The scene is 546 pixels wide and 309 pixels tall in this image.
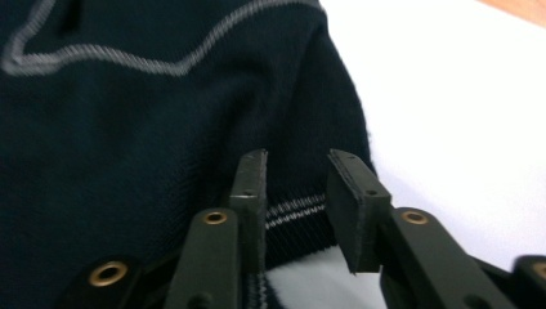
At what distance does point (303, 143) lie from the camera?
0.114 meters

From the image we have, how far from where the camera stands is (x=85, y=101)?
0.112 m

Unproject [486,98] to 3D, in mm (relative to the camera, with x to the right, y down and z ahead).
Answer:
(120, -31, 156)

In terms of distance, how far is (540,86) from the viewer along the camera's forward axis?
0.162 m

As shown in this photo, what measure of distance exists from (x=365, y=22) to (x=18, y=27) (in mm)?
197

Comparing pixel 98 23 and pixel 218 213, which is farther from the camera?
pixel 98 23

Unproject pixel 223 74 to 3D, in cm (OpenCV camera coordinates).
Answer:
(-2.4, -3.8, 13.4)

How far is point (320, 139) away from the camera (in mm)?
115

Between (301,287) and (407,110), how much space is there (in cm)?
10.5

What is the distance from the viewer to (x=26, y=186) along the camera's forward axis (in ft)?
0.306

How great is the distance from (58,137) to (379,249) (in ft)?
0.383

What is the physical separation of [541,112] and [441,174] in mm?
79

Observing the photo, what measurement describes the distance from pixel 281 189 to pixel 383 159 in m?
0.060

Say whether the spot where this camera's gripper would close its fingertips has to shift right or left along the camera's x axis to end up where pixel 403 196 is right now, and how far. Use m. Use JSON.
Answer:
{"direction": "right", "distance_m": 0.050}

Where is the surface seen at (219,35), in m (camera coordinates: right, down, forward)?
(-0.027, -0.060, 0.141)

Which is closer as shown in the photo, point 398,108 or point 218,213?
point 218,213

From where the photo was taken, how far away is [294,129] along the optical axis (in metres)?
0.119

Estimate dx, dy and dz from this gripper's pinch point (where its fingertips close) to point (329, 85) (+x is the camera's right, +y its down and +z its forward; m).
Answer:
(0.018, -0.039, 0.020)

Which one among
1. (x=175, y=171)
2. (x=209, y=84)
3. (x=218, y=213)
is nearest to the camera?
(x=218, y=213)

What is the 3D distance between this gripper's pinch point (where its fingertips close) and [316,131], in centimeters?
1.9

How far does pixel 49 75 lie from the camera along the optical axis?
12.1 centimetres

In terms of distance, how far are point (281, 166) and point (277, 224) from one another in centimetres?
2.4

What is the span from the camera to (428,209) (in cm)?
12.2

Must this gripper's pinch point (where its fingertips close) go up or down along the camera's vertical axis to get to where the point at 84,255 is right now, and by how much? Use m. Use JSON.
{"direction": "down", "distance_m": 0.025}

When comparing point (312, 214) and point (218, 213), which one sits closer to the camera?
point (218, 213)

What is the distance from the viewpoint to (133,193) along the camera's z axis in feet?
0.300

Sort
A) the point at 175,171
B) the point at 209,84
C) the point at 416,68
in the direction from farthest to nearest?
the point at 416,68 > the point at 209,84 > the point at 175,171
